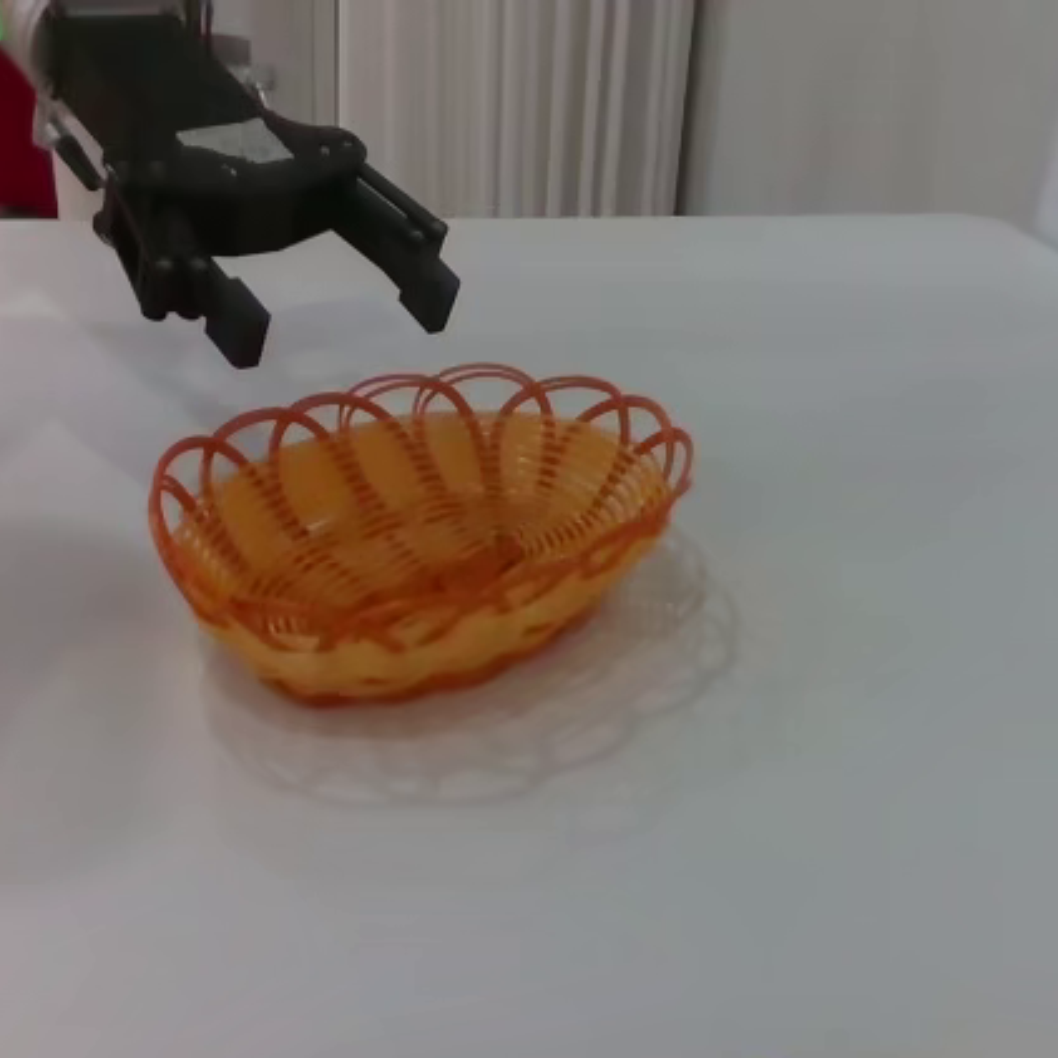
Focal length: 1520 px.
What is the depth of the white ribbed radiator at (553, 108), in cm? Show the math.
Actual size: about 39.7 cm
Edge pixels: (340, 108), (682, 108)
Apparent size = 682 - 340 = 342 px
Depth = focal length * actual size / apparent size = 1520 * 39.7 / 342 = 176.4 cm
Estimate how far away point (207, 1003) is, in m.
0.324
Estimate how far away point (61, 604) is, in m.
0.463
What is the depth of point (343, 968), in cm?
33.5
